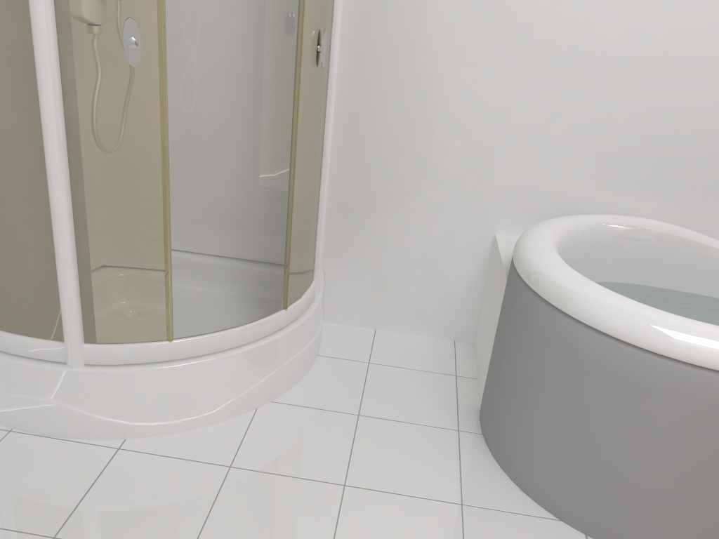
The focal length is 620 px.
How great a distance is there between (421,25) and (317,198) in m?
0.70

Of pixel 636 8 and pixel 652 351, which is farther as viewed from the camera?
pixel 636 8

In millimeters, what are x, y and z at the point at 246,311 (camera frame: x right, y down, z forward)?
(-441, 165, 2424)

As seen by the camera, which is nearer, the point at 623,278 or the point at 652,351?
the point at 652,351

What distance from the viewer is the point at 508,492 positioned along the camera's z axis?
1.81 metres

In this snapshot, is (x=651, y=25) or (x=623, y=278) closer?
(x=651, y=25)

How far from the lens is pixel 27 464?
1.72 metres

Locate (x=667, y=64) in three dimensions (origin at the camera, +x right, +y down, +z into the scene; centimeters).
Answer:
(104, -69, 210)

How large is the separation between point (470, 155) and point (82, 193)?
1.34m

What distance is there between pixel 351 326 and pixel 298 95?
44.6 inches

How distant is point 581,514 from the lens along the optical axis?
167 cm

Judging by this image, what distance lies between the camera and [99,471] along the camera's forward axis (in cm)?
172

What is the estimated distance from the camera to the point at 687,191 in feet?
7.39

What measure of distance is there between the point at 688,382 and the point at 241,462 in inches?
47.3

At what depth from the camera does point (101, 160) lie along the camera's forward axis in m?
1.55

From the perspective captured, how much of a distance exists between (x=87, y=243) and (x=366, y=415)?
1.02 meters

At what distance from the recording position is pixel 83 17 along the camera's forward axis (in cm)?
141

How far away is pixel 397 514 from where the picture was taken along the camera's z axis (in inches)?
66.3

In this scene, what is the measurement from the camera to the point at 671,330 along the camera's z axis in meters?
1.43

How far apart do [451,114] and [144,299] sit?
124cm

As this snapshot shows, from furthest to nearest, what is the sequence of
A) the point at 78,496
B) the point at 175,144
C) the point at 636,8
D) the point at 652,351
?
the point at 175,144 → the point at 636,8 → the point at 78,496 → the point at 652,351

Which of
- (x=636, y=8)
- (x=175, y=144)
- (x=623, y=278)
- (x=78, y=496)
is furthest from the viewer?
(x=175, y=144)

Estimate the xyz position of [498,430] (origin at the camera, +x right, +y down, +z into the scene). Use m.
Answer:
(0.42, 0.49, 1.91)
